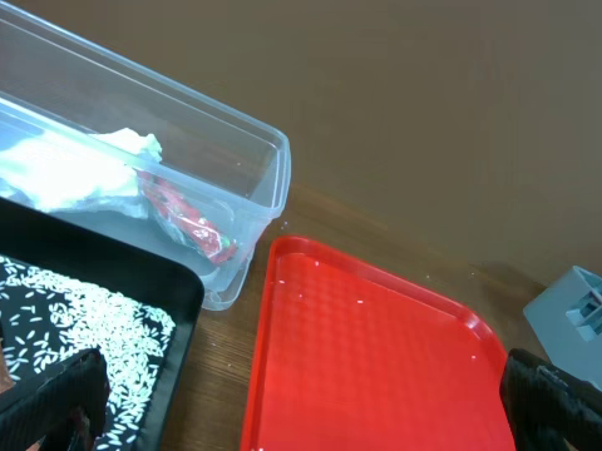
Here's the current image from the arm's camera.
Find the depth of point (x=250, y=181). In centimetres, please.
Maybe 46.6 cm.
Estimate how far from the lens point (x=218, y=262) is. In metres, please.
Maybe 0.343 m.
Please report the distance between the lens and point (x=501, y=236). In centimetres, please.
I'd say 65.3 cm.
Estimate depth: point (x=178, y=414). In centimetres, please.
The depth is 25.5 cm.
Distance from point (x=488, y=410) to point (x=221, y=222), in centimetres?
About 31.6 cm, straight-line.
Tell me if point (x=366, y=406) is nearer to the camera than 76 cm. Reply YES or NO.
YES
